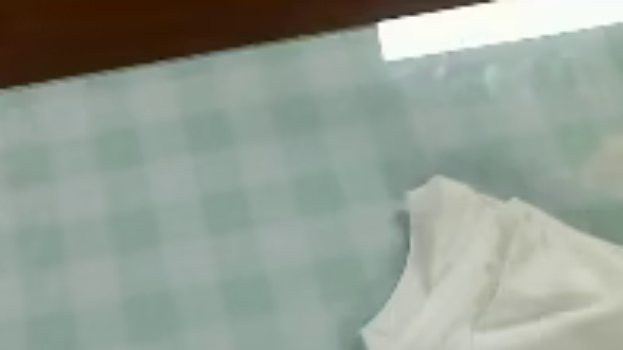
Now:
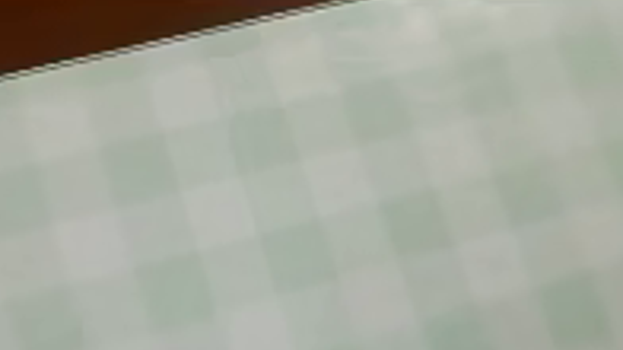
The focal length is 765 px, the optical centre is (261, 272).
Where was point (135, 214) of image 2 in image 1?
[208, 154]
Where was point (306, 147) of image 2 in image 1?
[335, 113]
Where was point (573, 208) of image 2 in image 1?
[539, 163]
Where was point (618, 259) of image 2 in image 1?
[573, 201]
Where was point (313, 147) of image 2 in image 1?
[340, 113]
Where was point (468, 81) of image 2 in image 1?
[461, 70]
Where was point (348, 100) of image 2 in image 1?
[368, 81]
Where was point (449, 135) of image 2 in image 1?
[444, 108]
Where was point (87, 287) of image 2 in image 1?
[171, 202]
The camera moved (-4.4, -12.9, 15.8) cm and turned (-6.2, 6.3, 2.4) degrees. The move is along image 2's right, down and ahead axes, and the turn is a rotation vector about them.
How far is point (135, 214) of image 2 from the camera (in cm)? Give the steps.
In image 1: (208, 154)
Lens distortion: small
Without the rotation = (208, 154) rotated by (6.2, -6.3, -2.4) degrees = (113, 69)
Shift in y = 69 − 214 = -145 px
Pixels from centre = 69 − 272 = -203 px
Depth = (focal length × move down − pixels from centre × move ahead) / shift = (765 × (-12.9) − (-203) × 15.8) / (-145) = (-9868.5 − (-3207.4)) / (-145) = -6661.1 / (-145) = 45.9 cm
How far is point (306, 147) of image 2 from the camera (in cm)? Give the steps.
In image 1: (335, 113)
Lens distortion: small
Without the rotation = (335, 113) rotated by (6.2, -6.3, -2.4) degrees = (243, 24)
Shift in y = 24 − 147 = -123 px
Pixels from centre = 24 − 272 = -248 px
Depth = (focal length × move down − pixels from centre × move ahead) / shift = (765 × (-12.9) − (-248) × 15.8) / (-123) = (-9868.5 − (-3918.4)) / (-123) = -5950.1 / (-123) = 48.4 cm
